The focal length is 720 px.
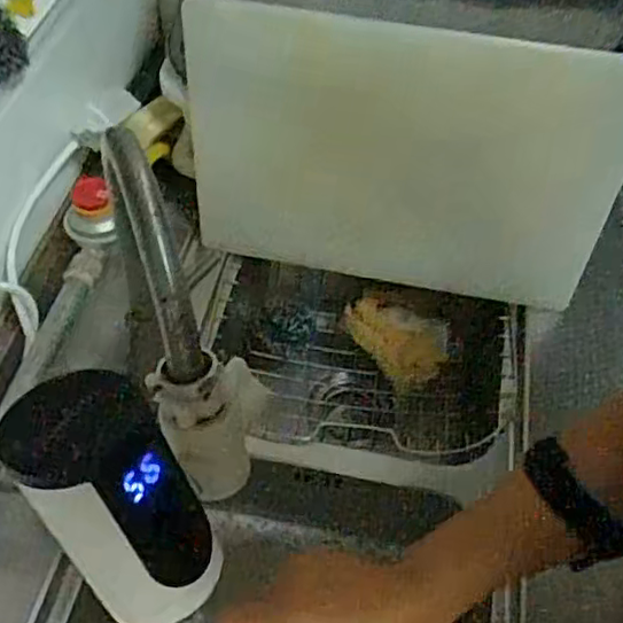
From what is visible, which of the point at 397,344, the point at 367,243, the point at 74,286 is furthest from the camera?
the point at 397,344

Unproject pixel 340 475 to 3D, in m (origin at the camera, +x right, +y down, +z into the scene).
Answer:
(0.026, 0.150, 0.647)

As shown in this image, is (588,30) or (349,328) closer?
(588,30)

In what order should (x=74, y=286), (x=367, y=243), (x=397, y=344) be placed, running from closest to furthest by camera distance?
(x=74, y=286)
(x=367, y=243)
(x=397, y=344)

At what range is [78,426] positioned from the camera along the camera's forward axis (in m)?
0.313

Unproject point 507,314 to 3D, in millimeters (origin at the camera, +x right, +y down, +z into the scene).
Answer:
(208, 4, 758)

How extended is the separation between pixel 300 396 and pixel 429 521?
244mm

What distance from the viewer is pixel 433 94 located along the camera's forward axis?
1.989ft

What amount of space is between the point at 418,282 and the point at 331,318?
0.121 meters

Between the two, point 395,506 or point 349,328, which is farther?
point 349,328

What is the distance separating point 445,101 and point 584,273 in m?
0.244

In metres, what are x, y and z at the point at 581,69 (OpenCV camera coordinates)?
(0.215, -0.192, 0.577)

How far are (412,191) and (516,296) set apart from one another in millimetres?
166

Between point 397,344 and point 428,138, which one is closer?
point 428,138

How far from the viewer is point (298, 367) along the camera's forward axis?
82.6 cm

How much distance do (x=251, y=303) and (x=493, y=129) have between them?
0.328m

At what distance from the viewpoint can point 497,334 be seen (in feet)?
2.507

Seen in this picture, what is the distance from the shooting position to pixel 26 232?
27.60 inches

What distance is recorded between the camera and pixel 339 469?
0.649 metres

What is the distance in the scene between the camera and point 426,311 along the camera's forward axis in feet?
2.641

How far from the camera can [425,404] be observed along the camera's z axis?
2.608 ft

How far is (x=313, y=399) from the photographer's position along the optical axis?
0.819 m
